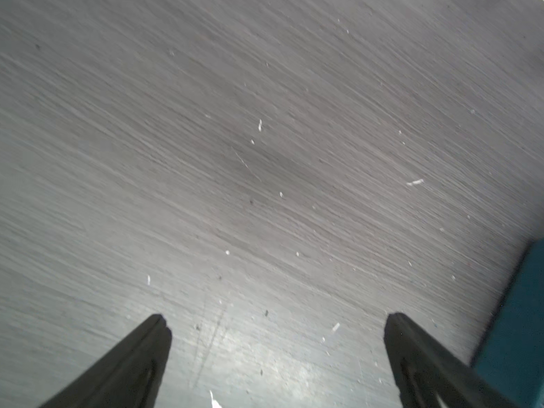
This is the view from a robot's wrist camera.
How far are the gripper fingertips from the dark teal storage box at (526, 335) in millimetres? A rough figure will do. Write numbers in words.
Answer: three hundred ten millimetres
